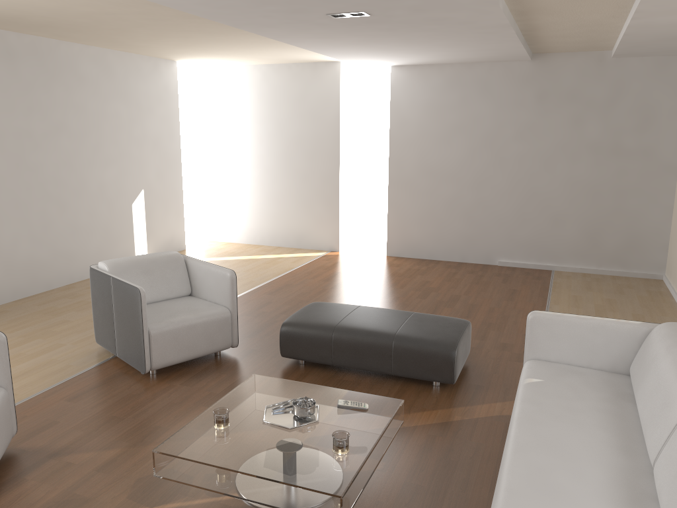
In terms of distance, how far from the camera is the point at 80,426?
11.1 ft

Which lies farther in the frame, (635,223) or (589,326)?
(635,223)

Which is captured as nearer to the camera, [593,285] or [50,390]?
[50,390]

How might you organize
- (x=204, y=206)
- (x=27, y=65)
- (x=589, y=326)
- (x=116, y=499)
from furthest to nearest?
(x=204, y=206)
(x=27, y=65)
(x=589, y=326)
(x=116, y=499)

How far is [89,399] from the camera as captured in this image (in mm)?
3725

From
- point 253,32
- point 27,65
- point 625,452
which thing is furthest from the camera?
point 27,65

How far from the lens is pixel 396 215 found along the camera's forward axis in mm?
7933

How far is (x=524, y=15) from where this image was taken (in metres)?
4.68

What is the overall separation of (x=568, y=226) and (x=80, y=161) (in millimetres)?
5744

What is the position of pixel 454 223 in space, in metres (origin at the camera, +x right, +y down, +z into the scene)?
(1.52, -0.40, 7.66)

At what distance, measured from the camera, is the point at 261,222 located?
8.72 metres

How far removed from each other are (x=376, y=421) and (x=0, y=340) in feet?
6.43

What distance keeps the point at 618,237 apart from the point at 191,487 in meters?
5.94

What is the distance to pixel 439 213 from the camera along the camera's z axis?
7708 millimetres

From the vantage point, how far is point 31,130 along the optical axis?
19.3ft

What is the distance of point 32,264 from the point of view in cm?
602

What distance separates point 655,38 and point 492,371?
3421mm

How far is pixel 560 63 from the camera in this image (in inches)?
270

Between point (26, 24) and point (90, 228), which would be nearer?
point (26, 24)

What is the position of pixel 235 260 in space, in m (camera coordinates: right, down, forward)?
(-1.37, 0.08, 7.75)

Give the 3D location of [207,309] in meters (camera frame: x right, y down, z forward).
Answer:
(-0.97, 0.41, 4.32)

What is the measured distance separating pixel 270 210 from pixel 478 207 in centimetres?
302

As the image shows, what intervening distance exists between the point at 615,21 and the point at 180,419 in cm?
460
